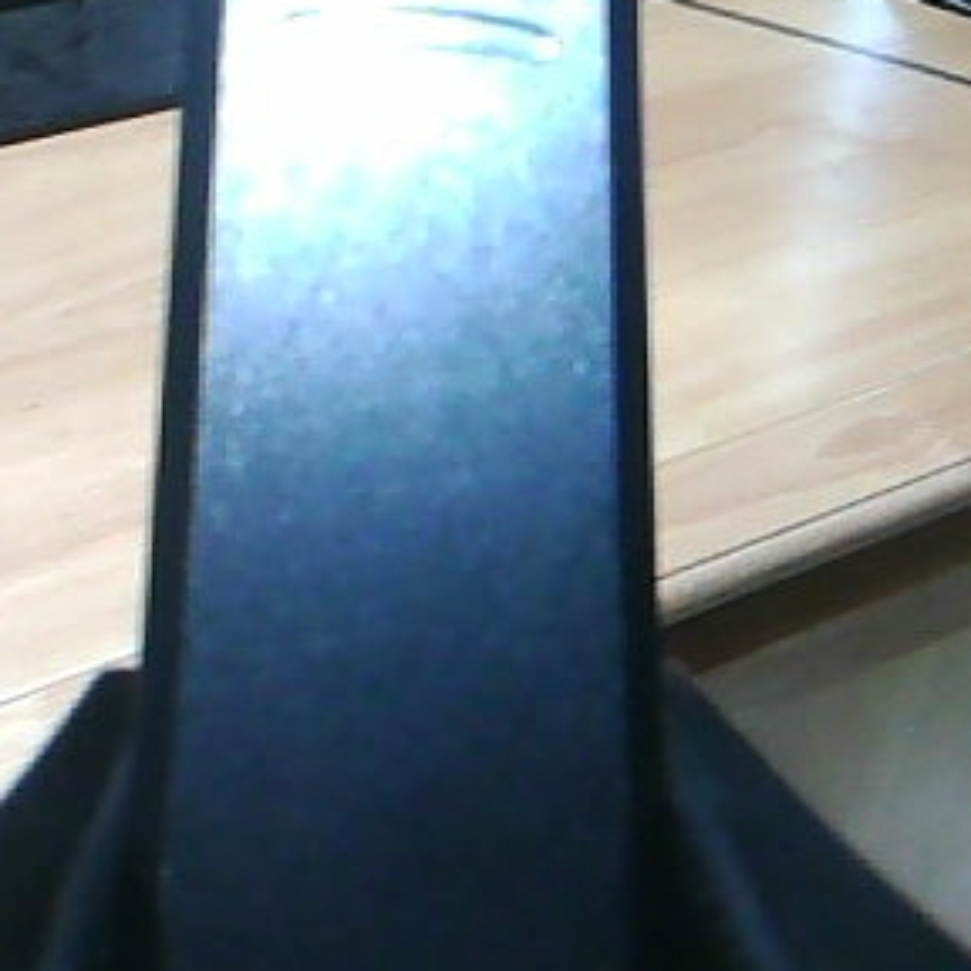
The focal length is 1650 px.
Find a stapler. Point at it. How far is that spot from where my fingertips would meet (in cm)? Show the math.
Where the fingertips would meet: pixel (385, 769), depth ~ 12.0 cm
Stapler: pixel (402, 301), depth ~ 10.6 cm
Forward = object depth - fingertip depth = 10.6 - 12.0 = -1.4 cm
Right of the fingertips ~ 0.1 cm
Down from the fingertips ~ -3.4 cm
Total distance = sqrt(forward**2 + right**2 + down**2) = sqrt((-1.4)**2 + 0.1**2 + (-3.4)**2) = 3.7 cm
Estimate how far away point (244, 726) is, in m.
0.10
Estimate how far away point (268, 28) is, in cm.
11.2
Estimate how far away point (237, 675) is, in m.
0.10
